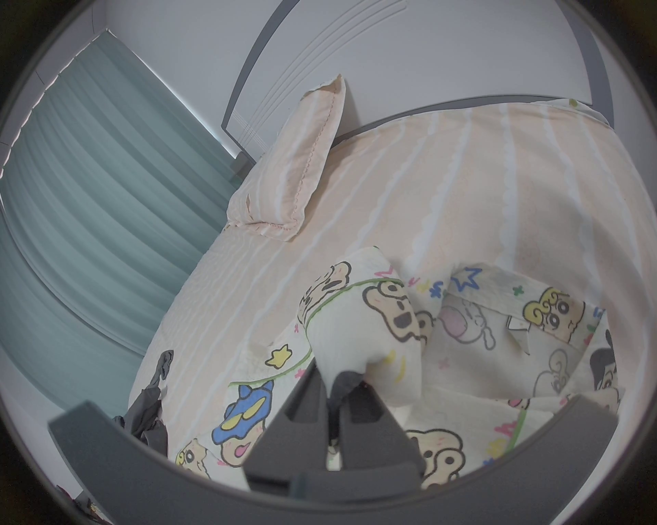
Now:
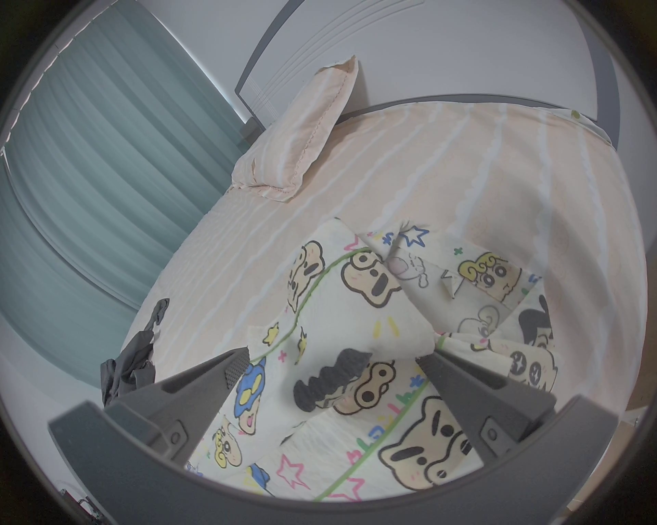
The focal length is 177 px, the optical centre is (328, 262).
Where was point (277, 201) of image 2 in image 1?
[278, 240]
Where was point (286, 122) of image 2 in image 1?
[278, 153]
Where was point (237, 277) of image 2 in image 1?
[246, 336]
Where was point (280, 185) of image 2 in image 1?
[279, 222]
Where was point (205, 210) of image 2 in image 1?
[203, 249]
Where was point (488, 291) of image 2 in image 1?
[555, 333]
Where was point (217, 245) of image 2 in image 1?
[218, 293]
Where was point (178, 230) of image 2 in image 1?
[178, 272]
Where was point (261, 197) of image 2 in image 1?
[261, 235]
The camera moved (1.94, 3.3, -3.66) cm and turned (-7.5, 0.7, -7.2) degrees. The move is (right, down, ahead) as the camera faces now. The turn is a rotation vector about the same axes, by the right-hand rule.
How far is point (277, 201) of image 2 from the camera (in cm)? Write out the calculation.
Same point in image 1: (278, 240)
Lens distortion: small
With the camera's turn undone = (278, 240) rotated by (7.5, -0.7, 7.2) degrees = (279, 209)
Parallax in y = 209 − 201 = 8 px, too small to triangulate
Depth by eye ≈ 36.3 cm
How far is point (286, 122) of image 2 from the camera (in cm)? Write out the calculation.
Same point in image 1: (278, 153)
Lens distortion: too large to triangulate
Depth by eye ≈ 35.0 cm
